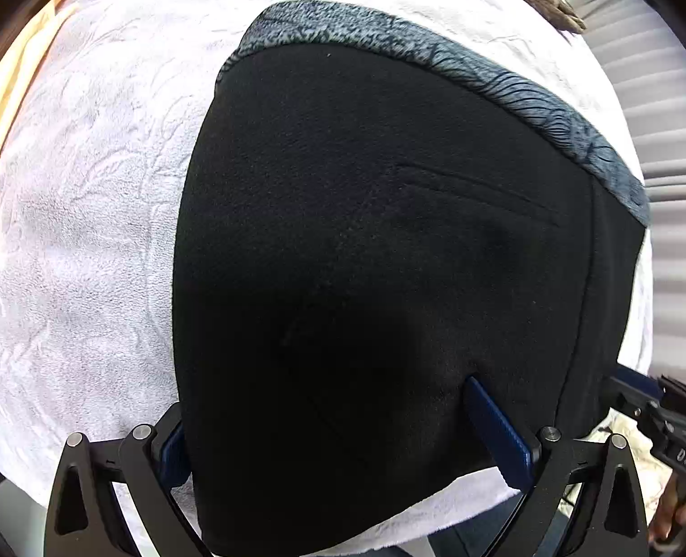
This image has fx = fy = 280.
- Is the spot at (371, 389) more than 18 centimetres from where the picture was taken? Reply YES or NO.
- NO
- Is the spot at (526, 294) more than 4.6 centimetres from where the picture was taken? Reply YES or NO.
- YES
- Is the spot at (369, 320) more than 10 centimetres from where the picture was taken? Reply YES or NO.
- NO
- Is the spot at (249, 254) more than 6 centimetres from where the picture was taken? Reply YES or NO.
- YES
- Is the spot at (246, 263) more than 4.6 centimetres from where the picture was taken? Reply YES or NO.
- YES
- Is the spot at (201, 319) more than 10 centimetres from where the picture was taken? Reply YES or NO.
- NO
